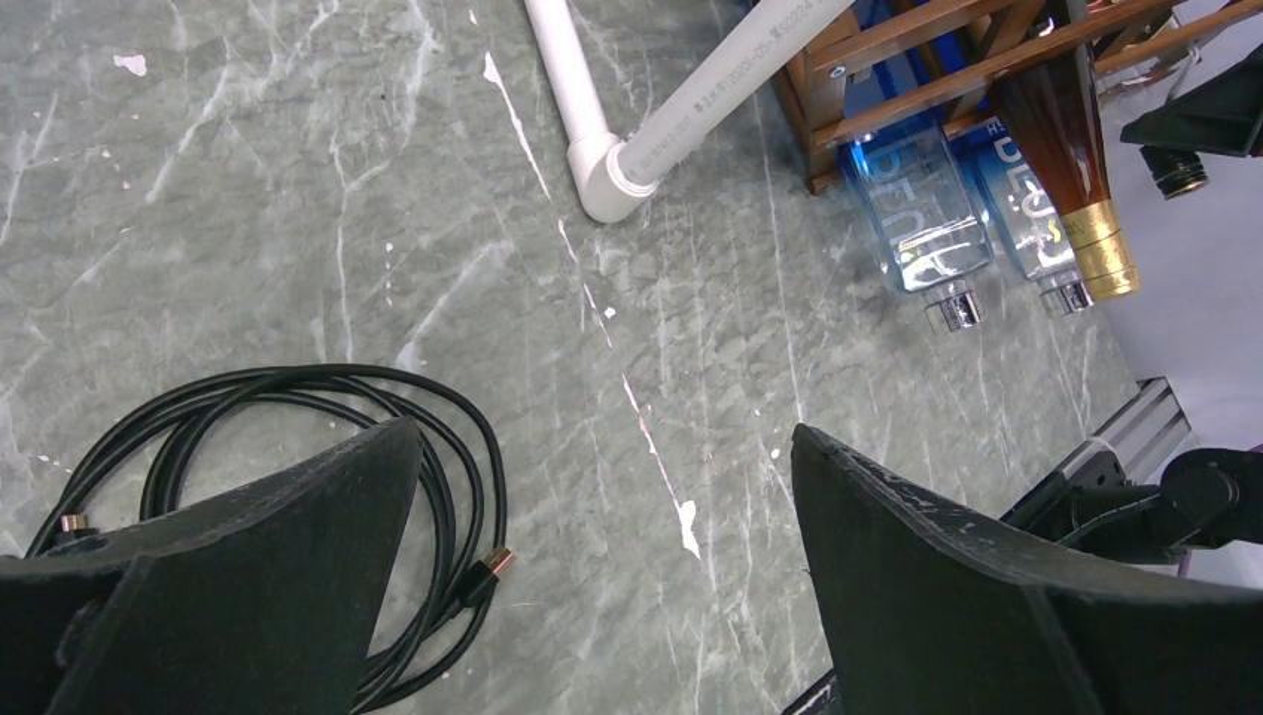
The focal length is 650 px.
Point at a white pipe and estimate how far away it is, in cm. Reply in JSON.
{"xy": [694, 103], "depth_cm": 29.6}
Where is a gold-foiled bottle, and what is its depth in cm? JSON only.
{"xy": [1046, 96], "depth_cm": 41.3}
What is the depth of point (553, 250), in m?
0.377
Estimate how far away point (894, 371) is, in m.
0.497
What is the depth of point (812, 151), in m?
0.402
